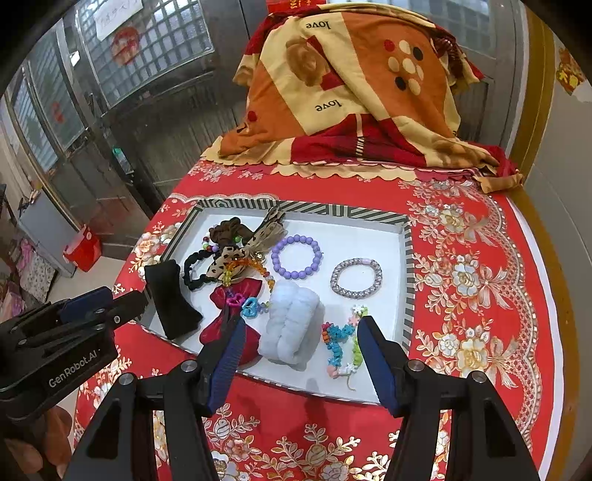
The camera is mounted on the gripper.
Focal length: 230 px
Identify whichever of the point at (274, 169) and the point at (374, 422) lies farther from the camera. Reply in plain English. My answer is the point at (274, 169).
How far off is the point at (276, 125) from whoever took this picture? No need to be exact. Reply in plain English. I'd estimate 0.45 metres.
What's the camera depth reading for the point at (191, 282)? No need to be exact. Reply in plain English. 0.29 metres or so.
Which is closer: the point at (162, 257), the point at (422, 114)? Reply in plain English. It's the point at (162, 257).
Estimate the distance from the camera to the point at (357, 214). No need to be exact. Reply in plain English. I'd say 0.30 metres.
